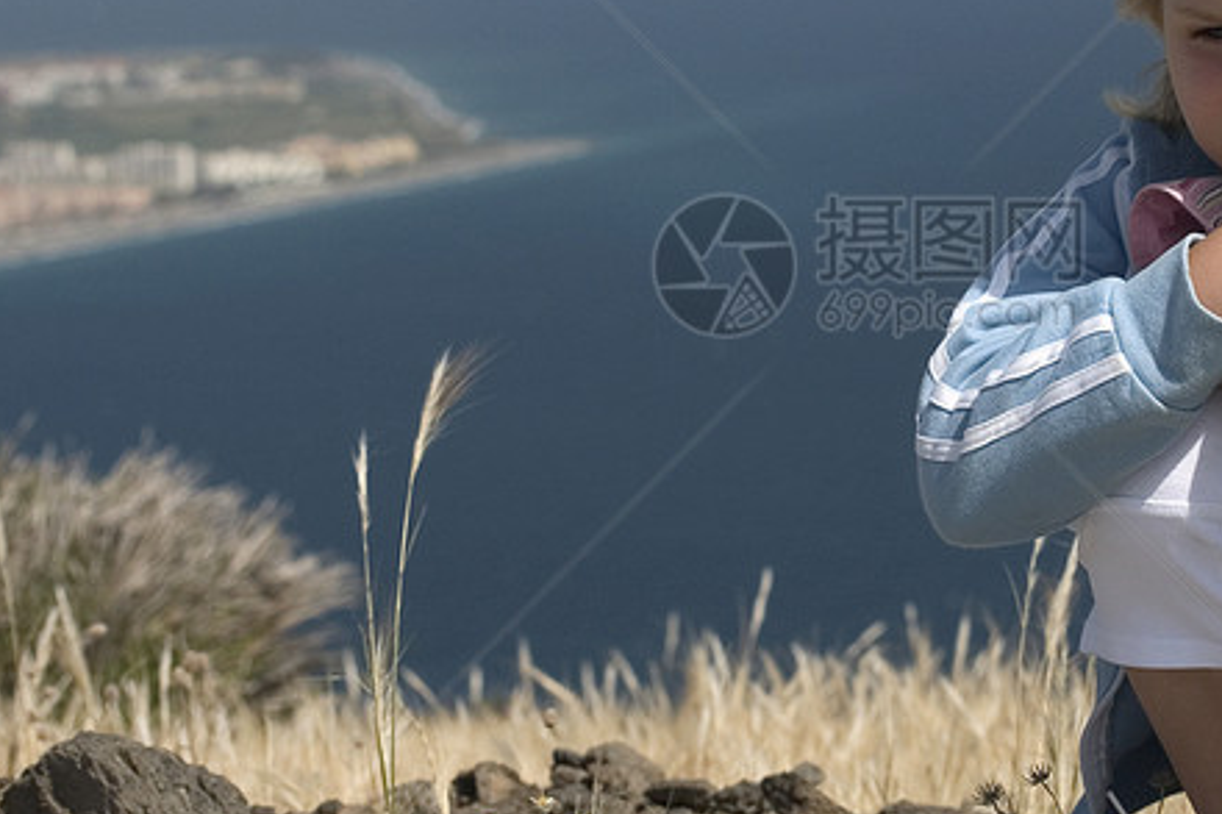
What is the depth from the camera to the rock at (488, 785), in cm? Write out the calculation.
Edges: (451, 790), (534, 787)
Physical size parallel to the image plane: about 11.0 cm
Apparent size = sqrt((534 - 451)^2 + (790 - 787)^2) = 83 px
Focal length: about 2370 px
Distance from the camera = focal length * physical size / apparent size = 2370 * 11.0 / 83 = 314.1 cm
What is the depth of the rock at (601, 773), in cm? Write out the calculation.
Edges: (552, 759), (664, 777)
Physical size parallel to the image plane: about 15.0 cm
Apparent size = sqrt((664 - 552)^2 + (777 - 759)^2) = 113 px
Distance from the camera = focal length * physical size / apparent size = 2370 * 15.0 / 113 = 314.6 cm
